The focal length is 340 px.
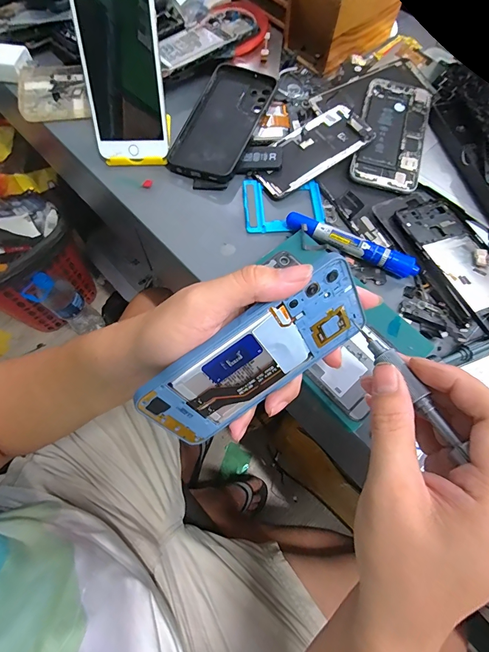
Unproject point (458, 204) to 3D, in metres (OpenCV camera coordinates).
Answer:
(0.231, -0.131, 0.366)

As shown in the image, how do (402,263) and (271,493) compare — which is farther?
(271,493)

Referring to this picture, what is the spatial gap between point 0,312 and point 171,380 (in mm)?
1159

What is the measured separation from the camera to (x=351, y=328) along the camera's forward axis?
250 millimetres

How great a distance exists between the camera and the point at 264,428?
86.4cm

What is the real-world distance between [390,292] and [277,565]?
40.4 cm

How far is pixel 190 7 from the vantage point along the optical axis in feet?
1.484

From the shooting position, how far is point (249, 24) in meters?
0.431

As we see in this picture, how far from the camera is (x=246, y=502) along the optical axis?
2.576ft

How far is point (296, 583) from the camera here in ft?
1.471

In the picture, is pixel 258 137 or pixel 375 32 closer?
pixel 258 137

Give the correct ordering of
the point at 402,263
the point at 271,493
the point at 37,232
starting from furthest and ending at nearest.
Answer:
1. the point at 271,493
2. the point at 37,232
3. the point at 402,263

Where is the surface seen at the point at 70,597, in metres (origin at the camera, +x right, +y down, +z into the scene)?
(-0.146, 0.227, 0.284)

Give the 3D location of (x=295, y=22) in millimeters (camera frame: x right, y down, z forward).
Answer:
(68, -405, 453)

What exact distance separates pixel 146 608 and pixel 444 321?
39.9cm

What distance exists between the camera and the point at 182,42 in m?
0.431

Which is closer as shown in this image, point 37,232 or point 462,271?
point 462,271

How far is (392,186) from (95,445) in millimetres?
497

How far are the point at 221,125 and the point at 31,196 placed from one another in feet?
2.216

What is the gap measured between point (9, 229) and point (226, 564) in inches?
31.61

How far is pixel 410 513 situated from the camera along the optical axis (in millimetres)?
166

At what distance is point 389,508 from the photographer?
0.170m

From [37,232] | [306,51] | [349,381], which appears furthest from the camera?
[37,232]
